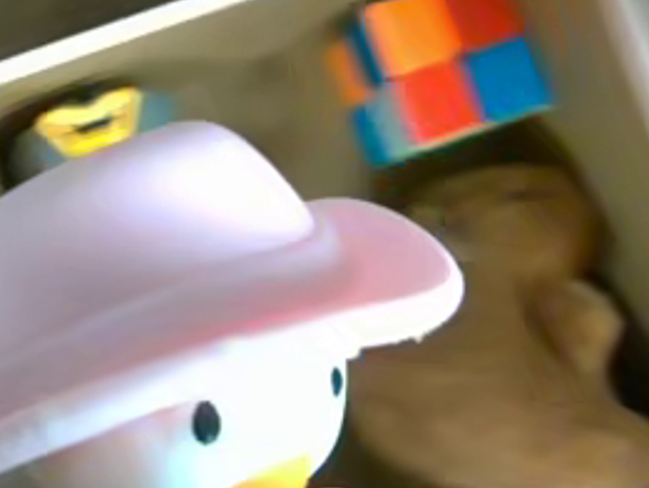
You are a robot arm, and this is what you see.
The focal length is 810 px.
1. What's the 3D distance the spot at column 501, row 342 to the spot at column 545, row 80, in cm? Just the number.
9.0
2. What's the range from the camera to the spot at column 642, row 436, in cm? Just the number.
25.1
3. Work out whether the spot at column 496, row 307 or the spot at column 249, row 479 is the more distant one.
spot at column 496, row 307
